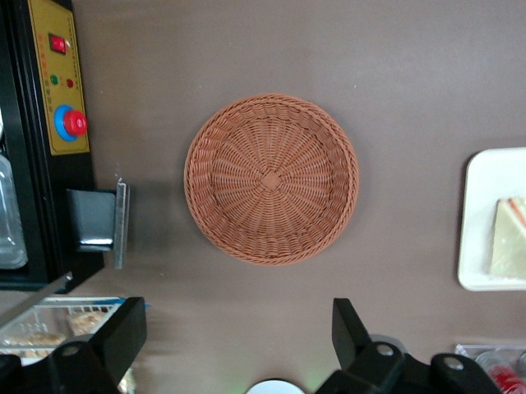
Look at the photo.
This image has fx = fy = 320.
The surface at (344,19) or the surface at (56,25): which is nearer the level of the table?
the surface at (344,19)
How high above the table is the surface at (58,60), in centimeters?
roughly 6.8 centimetres
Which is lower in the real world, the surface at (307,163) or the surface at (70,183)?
the surface at (307,163)
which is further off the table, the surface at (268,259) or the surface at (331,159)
the surface at (268,259)
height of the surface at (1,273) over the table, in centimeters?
roughly 14.1 centimetres
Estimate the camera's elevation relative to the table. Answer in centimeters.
roughly 57.9 centimetres
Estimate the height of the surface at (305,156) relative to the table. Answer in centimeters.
roughly 1.5 centimetres
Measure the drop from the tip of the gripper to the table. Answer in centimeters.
roughly 43.5 centimetres
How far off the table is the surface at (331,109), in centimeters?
roughly 0.0 centimetres
